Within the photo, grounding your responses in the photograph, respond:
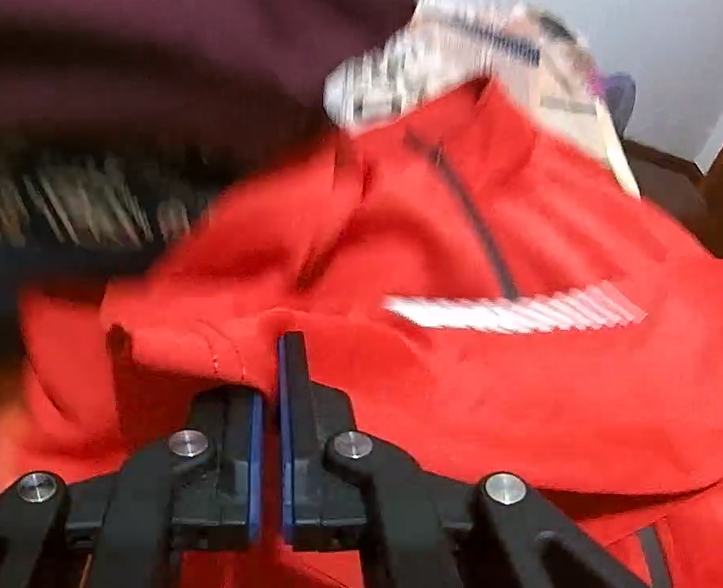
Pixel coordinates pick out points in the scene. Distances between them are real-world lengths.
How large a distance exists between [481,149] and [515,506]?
0.294 meters

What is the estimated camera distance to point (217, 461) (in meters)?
0.080

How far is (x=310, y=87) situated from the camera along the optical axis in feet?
0.605

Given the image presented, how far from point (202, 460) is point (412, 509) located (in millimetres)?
35

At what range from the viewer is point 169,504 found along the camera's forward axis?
6.4 centimetres

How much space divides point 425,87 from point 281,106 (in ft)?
1.372

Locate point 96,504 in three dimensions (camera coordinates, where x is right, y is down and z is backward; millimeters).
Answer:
(-39, 35, -64)

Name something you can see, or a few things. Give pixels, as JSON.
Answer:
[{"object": "maroon garment", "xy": [65, 15]}]

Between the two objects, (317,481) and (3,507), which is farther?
(317,481)

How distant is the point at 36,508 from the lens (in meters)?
0.056

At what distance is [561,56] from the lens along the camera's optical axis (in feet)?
2.211

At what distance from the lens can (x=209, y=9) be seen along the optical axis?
0.478 ft

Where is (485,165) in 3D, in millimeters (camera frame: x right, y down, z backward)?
(87, -85, -321)

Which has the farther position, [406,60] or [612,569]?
[406,60]

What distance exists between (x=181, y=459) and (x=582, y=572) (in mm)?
65

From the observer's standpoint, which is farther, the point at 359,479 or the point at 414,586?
the point at 359,479

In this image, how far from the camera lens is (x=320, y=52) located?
185 mm

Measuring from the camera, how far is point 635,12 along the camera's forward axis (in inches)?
51.35
